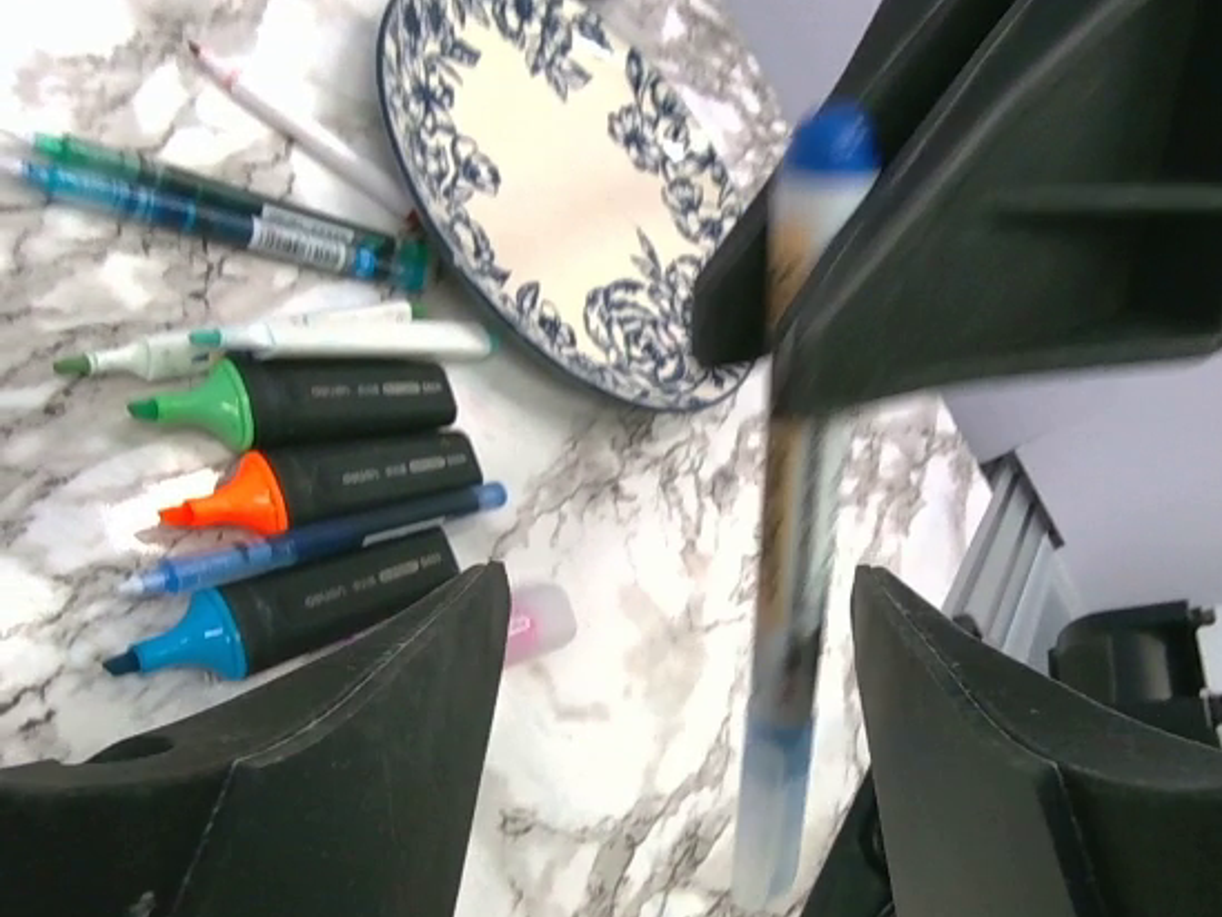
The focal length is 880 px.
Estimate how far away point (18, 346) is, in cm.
21.5
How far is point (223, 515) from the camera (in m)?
0.228
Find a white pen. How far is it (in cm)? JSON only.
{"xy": [432, 339], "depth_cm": 29.6}
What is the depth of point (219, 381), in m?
0.236
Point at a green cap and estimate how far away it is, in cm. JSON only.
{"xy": [219, 410], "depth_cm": 23.4}
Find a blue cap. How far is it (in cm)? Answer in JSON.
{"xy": [833, 143], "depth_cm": 11.3}
